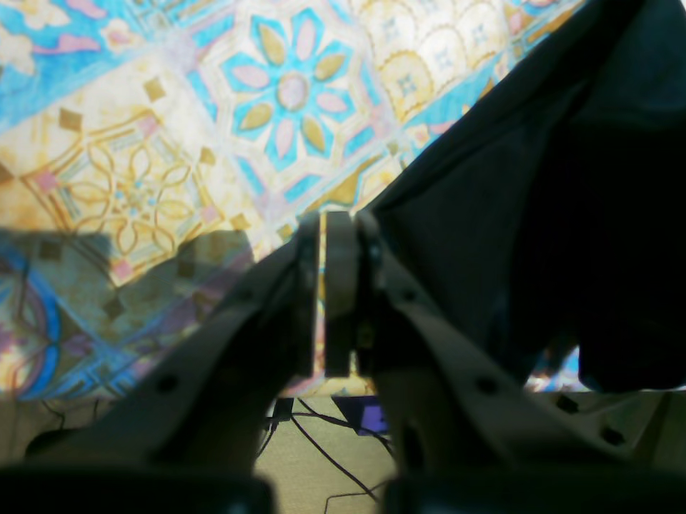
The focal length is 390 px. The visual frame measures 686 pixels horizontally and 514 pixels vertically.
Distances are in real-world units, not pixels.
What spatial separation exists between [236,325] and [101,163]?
12.8 centimetres

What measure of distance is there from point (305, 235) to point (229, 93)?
0.11 m

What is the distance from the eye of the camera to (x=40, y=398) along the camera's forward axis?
0.541ft

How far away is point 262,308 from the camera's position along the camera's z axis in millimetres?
82

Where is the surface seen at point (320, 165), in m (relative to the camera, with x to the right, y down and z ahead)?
(-0.012, -0.047, 0.202)

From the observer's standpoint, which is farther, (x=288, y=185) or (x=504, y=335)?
(x=504, y=335)

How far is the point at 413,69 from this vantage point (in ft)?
0.70

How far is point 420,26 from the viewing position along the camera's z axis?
21.2 cm

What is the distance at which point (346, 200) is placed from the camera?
0.696 feet

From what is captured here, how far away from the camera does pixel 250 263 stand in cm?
19.4

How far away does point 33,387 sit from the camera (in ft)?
0.53

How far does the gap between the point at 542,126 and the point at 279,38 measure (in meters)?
0.16

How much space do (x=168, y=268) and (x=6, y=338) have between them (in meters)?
0.07

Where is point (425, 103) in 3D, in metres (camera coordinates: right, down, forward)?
(0.047, -0.087, 0.222)

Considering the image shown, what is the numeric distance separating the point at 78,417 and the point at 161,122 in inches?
41.64

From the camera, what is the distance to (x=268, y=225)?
0.20 m

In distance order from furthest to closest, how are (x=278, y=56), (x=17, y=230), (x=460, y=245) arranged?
(x=460, y=245) > (x=278, y=56) > (x=17, y=230)

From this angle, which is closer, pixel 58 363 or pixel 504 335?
pixel 58 363

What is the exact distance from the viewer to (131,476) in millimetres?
38

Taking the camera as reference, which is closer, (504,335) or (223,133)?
(223,133)

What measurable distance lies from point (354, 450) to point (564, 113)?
4.240 feet

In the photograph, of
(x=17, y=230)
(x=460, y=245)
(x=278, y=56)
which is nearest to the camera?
(x=17, y=230)

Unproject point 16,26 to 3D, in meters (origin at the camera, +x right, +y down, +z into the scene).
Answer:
(-0.123, -0.087, 0.143)
